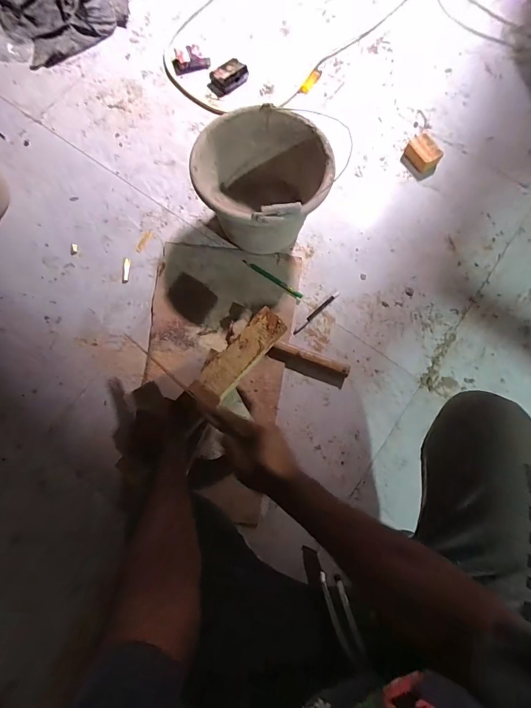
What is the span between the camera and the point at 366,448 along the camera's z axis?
2.525ft

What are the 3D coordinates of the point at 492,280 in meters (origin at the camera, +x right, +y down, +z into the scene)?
(0.552, -0.179, 0.861)

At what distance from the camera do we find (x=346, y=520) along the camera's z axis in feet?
1.425

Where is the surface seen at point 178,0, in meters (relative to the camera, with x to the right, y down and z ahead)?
(-0.270, -1.092, 1.091)

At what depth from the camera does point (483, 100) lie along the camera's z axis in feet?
3.233

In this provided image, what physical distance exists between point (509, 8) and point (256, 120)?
97.5cm

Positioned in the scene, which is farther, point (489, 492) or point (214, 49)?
point (214, 49)

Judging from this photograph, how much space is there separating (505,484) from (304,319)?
1.671 ft

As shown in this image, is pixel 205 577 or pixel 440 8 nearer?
pixel 205 577

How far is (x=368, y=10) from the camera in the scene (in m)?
1.068

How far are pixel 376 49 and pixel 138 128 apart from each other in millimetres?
730

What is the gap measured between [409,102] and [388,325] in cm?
66.1

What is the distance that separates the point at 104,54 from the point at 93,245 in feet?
2.035

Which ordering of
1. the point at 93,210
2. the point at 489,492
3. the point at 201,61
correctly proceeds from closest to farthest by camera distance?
1. the point at 489,492
2. the point at 93,210
3. the point at 201,61

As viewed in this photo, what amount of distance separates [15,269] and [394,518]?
3.451ft

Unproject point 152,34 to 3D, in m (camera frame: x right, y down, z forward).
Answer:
(-0.334, -0.941, 1.041)

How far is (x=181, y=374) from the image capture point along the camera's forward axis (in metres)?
0.686

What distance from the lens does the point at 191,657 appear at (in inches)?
16.94

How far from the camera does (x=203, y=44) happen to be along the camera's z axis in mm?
1019

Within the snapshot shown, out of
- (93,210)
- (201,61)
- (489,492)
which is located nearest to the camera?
(489,492)

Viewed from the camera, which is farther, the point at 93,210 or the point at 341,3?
the point at 341,3

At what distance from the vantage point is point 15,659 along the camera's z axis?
2.412 feet

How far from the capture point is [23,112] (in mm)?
966
